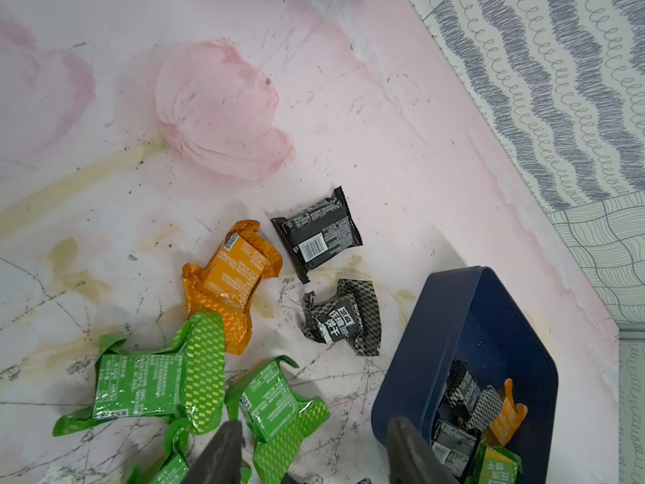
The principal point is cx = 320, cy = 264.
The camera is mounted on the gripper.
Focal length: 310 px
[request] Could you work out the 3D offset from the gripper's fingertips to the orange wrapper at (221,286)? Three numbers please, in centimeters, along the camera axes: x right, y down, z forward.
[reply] (-6.2, -3.5, 11.0)
